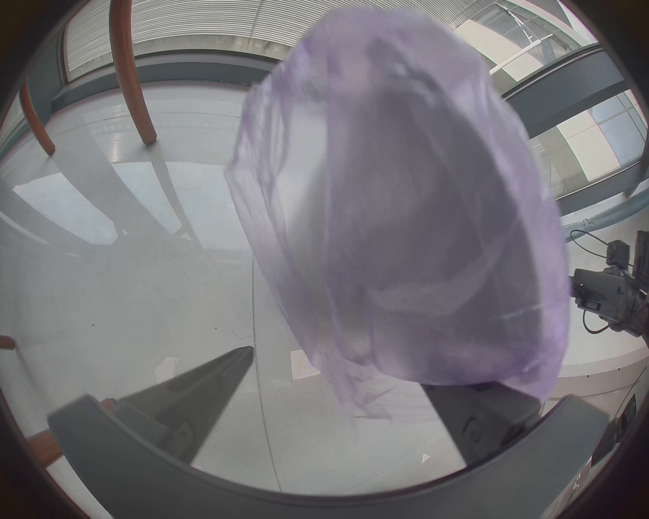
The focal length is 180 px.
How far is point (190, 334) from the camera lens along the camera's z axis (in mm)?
201

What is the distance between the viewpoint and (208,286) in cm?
22.8

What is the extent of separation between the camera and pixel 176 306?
0.202m

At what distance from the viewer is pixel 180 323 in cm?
19.9

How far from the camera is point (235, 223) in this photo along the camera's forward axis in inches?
10.42

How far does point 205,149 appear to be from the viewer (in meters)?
0.262

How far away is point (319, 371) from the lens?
23.5 cm

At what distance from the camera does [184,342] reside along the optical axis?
195 millimetres
